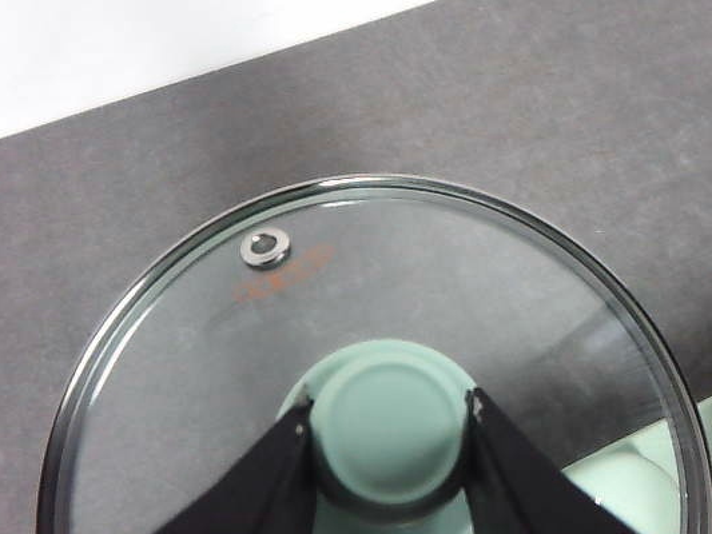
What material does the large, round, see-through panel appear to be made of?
Transparent glass
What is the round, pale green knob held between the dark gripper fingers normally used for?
Lifting the lid by hand
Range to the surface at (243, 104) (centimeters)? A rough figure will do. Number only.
48
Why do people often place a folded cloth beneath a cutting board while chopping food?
A folded cloth, particularly a damp one, helps to keep the board from sliding on the counter.
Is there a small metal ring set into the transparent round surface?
Yes, there is.
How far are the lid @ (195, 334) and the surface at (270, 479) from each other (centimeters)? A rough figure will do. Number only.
9
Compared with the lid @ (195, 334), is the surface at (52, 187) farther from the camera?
Yes.
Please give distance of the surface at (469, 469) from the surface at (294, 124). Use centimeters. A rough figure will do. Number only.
40
